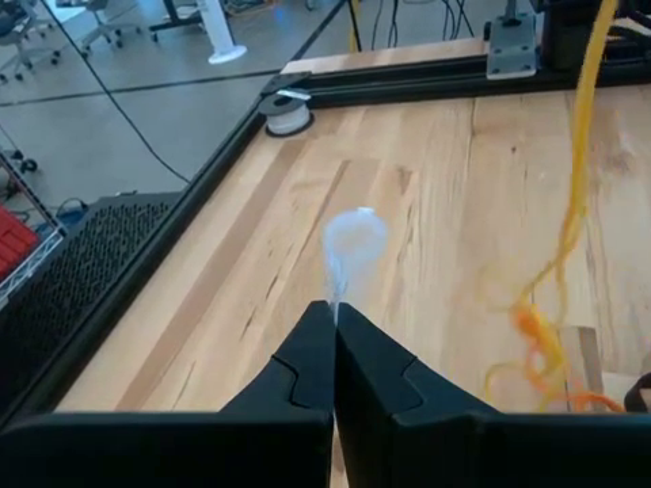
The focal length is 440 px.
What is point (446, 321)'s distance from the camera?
31.0 cm

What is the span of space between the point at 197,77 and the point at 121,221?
2.70 meters

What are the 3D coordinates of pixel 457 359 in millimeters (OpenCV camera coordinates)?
(84, 74, 287)

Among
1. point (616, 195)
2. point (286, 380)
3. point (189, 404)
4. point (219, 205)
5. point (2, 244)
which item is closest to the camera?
point (286, 380)

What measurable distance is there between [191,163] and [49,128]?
1.69m

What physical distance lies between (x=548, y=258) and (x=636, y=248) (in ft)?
0.19

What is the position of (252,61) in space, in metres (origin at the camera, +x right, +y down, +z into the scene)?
(-0.525, -1.310, 3.130)

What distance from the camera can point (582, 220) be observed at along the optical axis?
349mm

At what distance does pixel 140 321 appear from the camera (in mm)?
371

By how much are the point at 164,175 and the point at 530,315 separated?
2.13m

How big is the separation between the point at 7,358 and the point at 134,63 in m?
3.94

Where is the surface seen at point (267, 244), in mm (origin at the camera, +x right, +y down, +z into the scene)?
(-55, 1, 412)

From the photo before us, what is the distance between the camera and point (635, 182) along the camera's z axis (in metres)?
0.37

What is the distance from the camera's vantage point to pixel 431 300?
326mm

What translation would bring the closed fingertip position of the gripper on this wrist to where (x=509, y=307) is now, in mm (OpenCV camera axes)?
(123, 23, 198)

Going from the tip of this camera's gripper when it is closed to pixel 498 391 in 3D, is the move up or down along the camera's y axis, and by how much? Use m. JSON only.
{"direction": "down", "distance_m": 0.067}

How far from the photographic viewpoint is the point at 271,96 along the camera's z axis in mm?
588

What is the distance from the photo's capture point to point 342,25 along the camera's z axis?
325.7 centimetres

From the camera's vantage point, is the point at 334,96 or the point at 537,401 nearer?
the point at 537,401

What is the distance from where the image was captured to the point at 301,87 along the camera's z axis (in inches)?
24.60

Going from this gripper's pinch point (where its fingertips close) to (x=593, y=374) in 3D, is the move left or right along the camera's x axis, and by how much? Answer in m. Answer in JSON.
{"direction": "right", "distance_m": 0.153}

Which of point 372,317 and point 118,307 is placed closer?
point 372,317

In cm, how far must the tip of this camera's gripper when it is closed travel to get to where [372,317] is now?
22.0

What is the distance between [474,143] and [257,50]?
3.21 meters

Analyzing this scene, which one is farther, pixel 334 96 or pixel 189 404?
pixel 334 96

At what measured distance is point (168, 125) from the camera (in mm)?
2630

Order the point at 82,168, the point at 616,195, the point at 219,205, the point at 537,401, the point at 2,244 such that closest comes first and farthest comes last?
the point at 537,401 < the point at 616,195 < the point at 219,205 < the point at 2,244 < the point at 82,168
